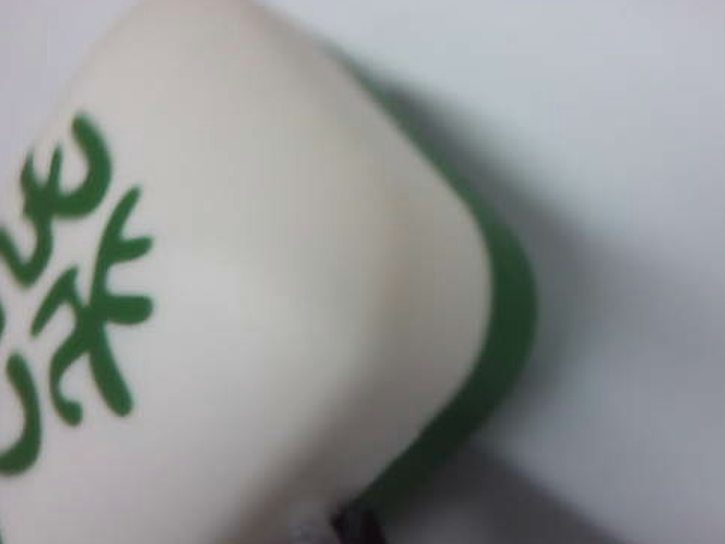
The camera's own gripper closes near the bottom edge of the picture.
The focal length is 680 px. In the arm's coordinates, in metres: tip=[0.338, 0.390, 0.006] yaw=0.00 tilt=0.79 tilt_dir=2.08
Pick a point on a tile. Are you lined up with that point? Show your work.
Tile: pixel (212, 319)
Where the gripper would land if lowered vertically: (492, 465)
Gap right in the image ~ -0.012 m
Gap up in the image ~ 0.028 m
Image right, in the arm's axes = (cos(yaw), sin(yaw)) = (cos(0.00), sin(0.00)) = (1.000, 0.000)
Image up, in the arm's axes = (-sin(yaw), cos(yaw)) = (0.000, 1.000)
Move = gap right * image right + gap up * image up = -0.012 * (1.000, 0.000) + 0.028 * (0.000, 1.000) = (-0.012, 0.028) m
Goal = tip + move = (0.338, 0.390) + (-0.012, 0.028) = (0.326, 0.418) m
Distance to move = sqrt((-0.012)**2 + 0.028**2) = 0.030 m
Lined up (within 0.02 m)? 0.030 >= 0.02, so no
